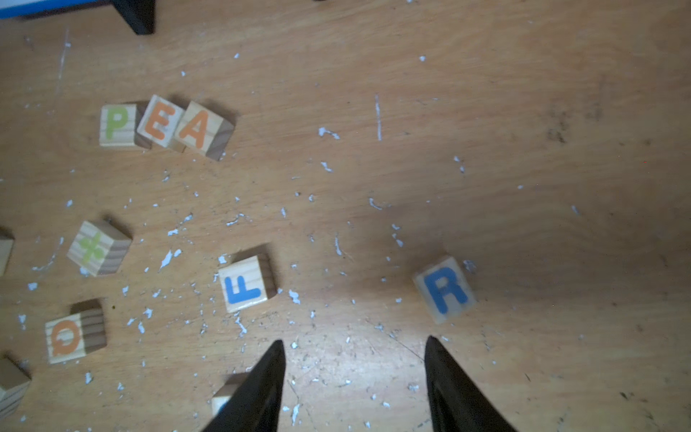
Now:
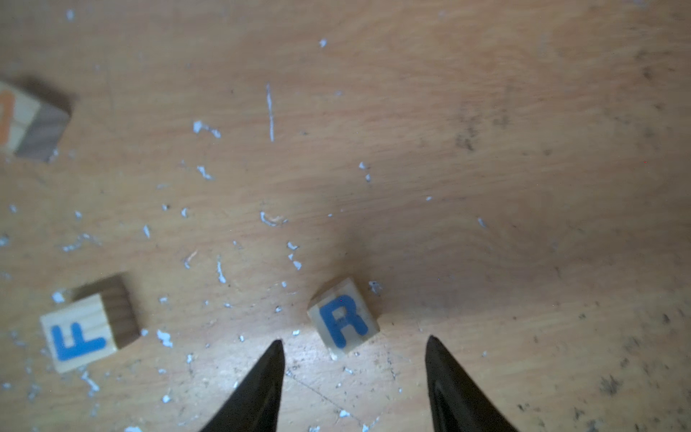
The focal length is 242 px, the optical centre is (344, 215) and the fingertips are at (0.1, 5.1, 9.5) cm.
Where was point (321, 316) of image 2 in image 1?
[425, 284]
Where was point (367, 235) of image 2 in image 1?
[461, 219]
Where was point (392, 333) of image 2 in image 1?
[486, 308]
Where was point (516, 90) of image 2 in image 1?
[610, 84]
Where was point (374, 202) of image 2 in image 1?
[467, 190]
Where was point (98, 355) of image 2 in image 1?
[254, 301]
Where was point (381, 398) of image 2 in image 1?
[476, 367]
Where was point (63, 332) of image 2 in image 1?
[232, 282]
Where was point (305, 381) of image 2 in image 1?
[405, 343]
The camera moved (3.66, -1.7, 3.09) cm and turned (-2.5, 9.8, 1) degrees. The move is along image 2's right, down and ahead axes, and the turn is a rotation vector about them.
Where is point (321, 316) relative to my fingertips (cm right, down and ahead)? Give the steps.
Match in image 1: (425, 284)
Lens distortion: small
With the camera's turn undone = (425, 284) rotated by (2.5, -9.8, -1) degrees = (381, 269)
Parallax in x = 381 − 321 = 60 px
Pixels from centre = 381 − 344 = 37 px
Depth = (focal length × move right − pixels from centre × move ahead) ÷ parallax = (242 × 3.66 − 37 × 3.09) ÷ 60 = (885.72 − 114.33) ÷ 60 = 771.39 ÷ 60 = 12.9 cm
Right of the camera ≈ -1.2 cm
Down from the camera ≈ 5.0 cm
Offset = (right, down, depth) − fingertips = (-1.2, 5.0, 12.9) − (0.1, 5.1, 9.5) = (-1.3, -0.1, 3.4) cm
If I closed now, would that point be between the fingertips? no
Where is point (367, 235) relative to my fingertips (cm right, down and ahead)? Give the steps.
Match in image 1: (461, 219)
Lens distortion: small
With the camera's turn undone = (461, 219) rotated by (2.5, -9.8, -1) degrees = (413, 207)
Parallax in x = 413 − 367 = 46 px
Pixels from centre = 413 − 344 = 69 px
Depth = (focal length × move right − pixels from centre × move ahead) ÷ parallax = (242 × 3.66 − 69 × 3.09) ÷ 46 = (885.72 − 213.21) ÷ 46 = 672.51 ÷ 46 = 14.6 cm
Right of the camera = (x − centre x) × depth ÷ focal length = (367 − 344) × 14.6 ÷ 242 = 1.4 cm
Down from the camera = (y − centre y) × depth ÷ focal length = (235 − 215) × 14.6 ÷ 242 = 1.2 cm
Offset = (right, down, depth) − fingertips = (1.4, 1.2, 14.6) − (0.1, 5.1, 9.5) = (1.3, -3.9, 5.1) cm
If I closed now, would that point be between the fingertips? no
